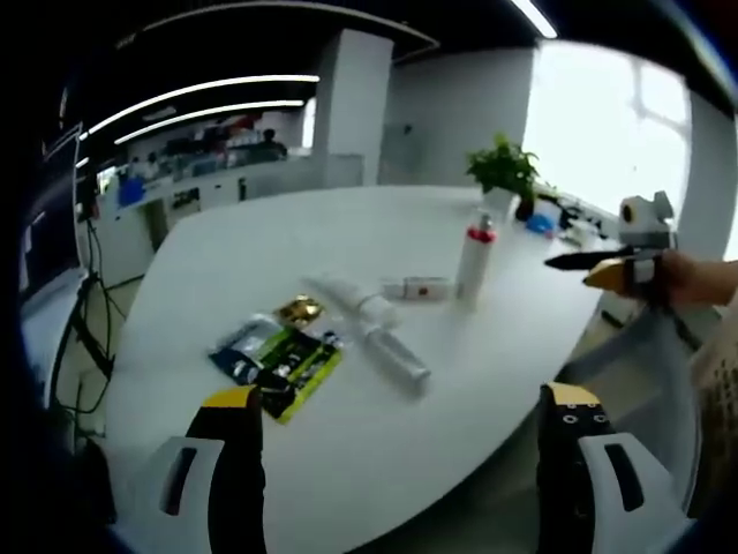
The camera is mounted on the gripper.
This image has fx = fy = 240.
Could you estimate how far the white table seen at [346, 242] is from the camera?
about 57.2 cm
Tell me the distance between the camera and the small jar seen at [418, 287].
about 39.3 cm
Estimate the camera's range to the silvery tube seen at [396, 356].
about 26.4 cm
Of the potted plant seen at [504, 173] and the white tube seen at [351, 299], which one is farther from the camera?
the potted plant
